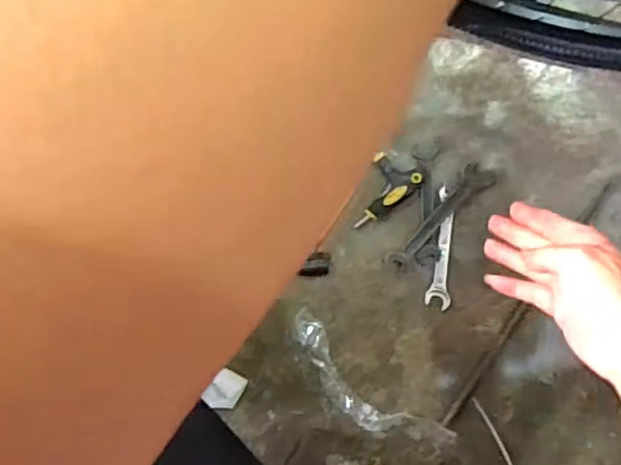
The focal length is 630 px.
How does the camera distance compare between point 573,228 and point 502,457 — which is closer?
point 573,228

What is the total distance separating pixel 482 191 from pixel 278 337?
29.5 cm

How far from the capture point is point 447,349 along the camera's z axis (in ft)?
2.413

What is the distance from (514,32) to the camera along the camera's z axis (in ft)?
2.252

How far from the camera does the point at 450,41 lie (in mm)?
733

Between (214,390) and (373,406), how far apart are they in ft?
0.616

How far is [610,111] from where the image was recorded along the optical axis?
71.2 cm

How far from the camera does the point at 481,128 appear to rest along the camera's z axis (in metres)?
0.744

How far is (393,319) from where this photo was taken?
2.421ft

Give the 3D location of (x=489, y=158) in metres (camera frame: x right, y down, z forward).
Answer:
(0.206, -0.086, 0.722)

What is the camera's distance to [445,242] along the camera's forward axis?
28.60 inches

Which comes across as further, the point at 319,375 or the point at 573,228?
the point at 319,375

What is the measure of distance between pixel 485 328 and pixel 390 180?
0.668 ft

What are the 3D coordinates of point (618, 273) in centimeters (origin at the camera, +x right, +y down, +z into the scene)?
(21.4, 2.8, 43.6)

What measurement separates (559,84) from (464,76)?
106 millimetres

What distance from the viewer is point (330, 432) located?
0.755 metres

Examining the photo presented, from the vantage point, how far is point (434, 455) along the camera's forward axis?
735 millimetres

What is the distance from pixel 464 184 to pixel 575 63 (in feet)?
0.588

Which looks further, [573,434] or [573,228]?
[573,434]

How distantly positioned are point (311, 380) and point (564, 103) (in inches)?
17.26

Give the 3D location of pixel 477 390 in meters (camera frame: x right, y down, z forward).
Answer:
(0.196, 0.185, 0.733)
